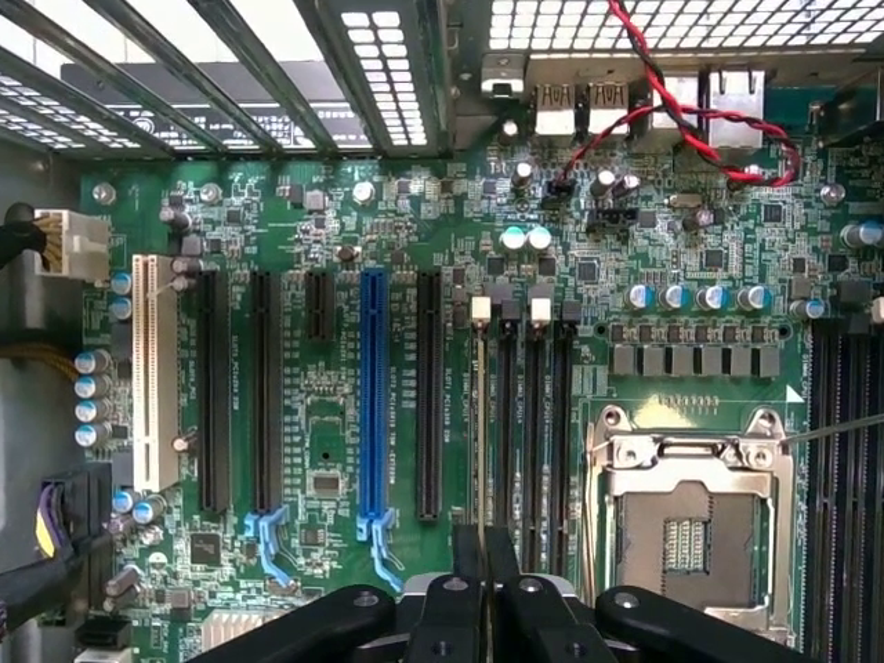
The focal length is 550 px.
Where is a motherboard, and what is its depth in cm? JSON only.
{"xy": [348, 359], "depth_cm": 20.6}
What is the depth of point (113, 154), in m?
0.20
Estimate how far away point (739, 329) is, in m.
0.20
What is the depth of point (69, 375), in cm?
20.4
